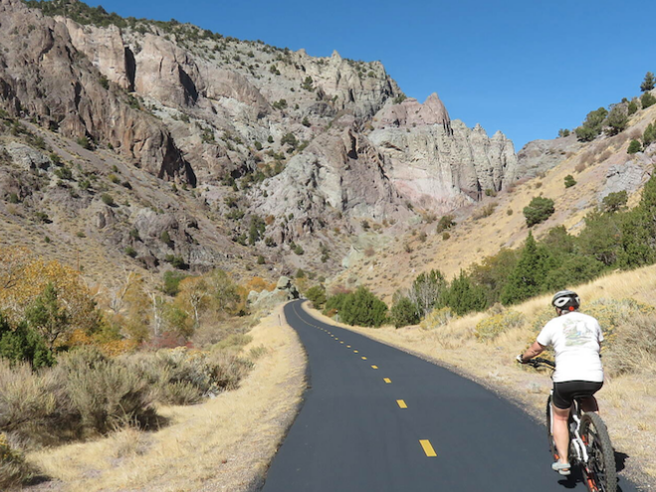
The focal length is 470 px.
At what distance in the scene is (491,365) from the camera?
48.4 feet

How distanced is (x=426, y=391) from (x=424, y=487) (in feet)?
18.7

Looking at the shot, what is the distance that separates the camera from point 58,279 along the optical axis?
92.1 ft

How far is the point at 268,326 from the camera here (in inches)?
1643

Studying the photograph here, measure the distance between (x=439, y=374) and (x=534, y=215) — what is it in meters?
42.6

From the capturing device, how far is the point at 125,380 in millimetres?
9909

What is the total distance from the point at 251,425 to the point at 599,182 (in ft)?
171

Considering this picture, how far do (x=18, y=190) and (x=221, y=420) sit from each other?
237ft

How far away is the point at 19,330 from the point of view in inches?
481

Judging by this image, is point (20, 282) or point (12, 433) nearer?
point (12, 433)

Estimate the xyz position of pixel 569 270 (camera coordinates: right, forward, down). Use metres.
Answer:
(15.04, 28.80, 1.53)

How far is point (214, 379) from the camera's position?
14715 mm

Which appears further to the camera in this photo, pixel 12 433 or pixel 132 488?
pixel 12 433

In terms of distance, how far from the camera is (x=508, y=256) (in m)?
40.4

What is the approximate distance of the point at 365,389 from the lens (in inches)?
448

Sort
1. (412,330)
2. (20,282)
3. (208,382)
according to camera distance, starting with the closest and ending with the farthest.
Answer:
(208,382) → (20,282) → (412,330)

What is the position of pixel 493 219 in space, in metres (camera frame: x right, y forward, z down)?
(21.48, 60.45, -3.39)

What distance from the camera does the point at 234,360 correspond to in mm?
18543

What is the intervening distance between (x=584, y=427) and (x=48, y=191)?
81512 millimetres

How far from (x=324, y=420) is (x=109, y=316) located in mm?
42663

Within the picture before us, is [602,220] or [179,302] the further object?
[179,302]

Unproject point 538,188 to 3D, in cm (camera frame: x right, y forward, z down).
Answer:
(2749, 6081, -744)

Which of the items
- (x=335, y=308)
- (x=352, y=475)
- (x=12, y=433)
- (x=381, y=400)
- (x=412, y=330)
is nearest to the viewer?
(x=352, y=475)
